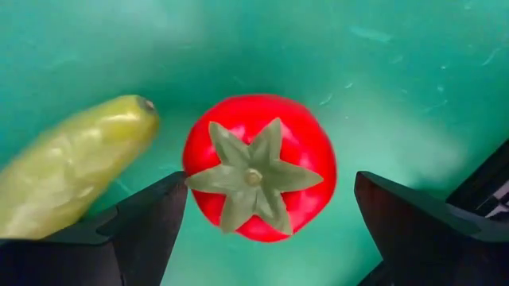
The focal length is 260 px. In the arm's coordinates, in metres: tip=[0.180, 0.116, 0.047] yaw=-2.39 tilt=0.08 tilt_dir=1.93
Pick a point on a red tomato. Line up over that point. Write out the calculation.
Red tomato: at (258, 179)
Going straight down, the gripper lands at: (278, 185)
Gap right in the picture ~ -0.007 m
Gap up in the picture ~ 0.011 m
Picture right, in the arm's axes = (cos(yaw), sin(yaw)) = (cos(-2.39), sin(-2.39)) = (-0.731, -0.683)
Picture up, in the arm's axes = (-sin(yaw), cos(yaw)) = (0.683, -0.731)
Move = gap right * picture right + gap up * picture up = -0.007 * (-0.731, -0.683) + 0.011 * (0.683, -0.731) = (0.013, -0.003) m
New position = tip + move = (0.180, 0.116) + (0.013, -0.003) = (0.193, 0.113) m
Length of the move = sqrt(0.013**2 + (-0.003)**2) = 0.013 m
Lined up to begin with (within 0.02 m)? 0.013 < 0.02, so yes
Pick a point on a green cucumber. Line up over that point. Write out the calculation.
Green cucumber: at (71, 171)
Going straight down, the gripper lands at: (278, 185)
Gap right in the picture ~ -0.097 m
Gap up in the picture ~ -0.001 m
Picture right, in the arm's axes = (cos(yaw), sin(yaw)) = (cos(-2.39), sin(-2.39)) = (-0.731, -0.683)
Picture up, in the arm's axes = (-sin(yaw), cos(yaw)) = (0.683, -0.731)
Move = gap right * picture right + gap up * picture up = -0.097 * (-0.731, -0.683) + (-0.001) * (0.683, -0.731) = (0.070, 0.067) m
New position = tip + move = (0.180, 0.116) + (0.070, 0.067) = (0.250, 0.183) m
Length of the move = sqrt(0.070**2 + 0.067**2) = 0.097 m
Lined up to begin with (within 0.02 m)? 0.097 >= 0.02, so no
